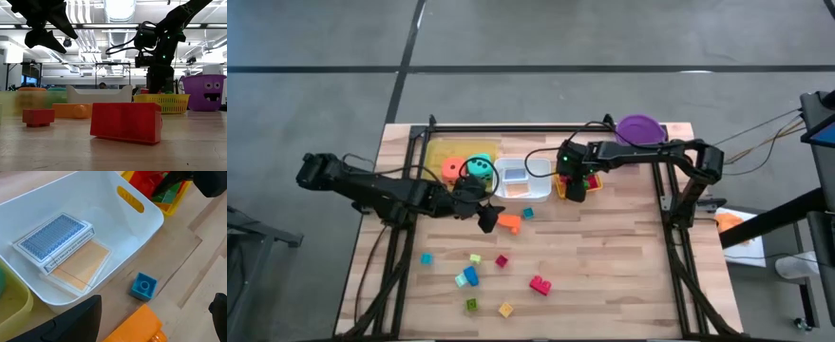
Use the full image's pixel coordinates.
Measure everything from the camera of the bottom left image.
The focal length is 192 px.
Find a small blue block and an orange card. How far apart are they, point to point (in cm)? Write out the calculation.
Small blue block: at (143, 285), depth ≈ 28.8 cm
Orange card: at (84, 268), depth ≈ 26.6 cm
Offset in the image plane ≈ 8.7 cm
Depth offset = 28.8 - 26.6 = 2.2 cm
Total distance = sqrt(offset in the image plane^2 + depth offset^2) = sqrt(8.7^2 + 2.2^2) = 9.0 cm
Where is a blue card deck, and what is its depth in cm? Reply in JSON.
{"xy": [55, 240], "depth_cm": 25.3}
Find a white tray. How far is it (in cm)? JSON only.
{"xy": [143, 216], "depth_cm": 29.7}
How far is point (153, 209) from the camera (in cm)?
28.0
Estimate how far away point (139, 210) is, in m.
0.308
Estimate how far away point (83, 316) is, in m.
0.080
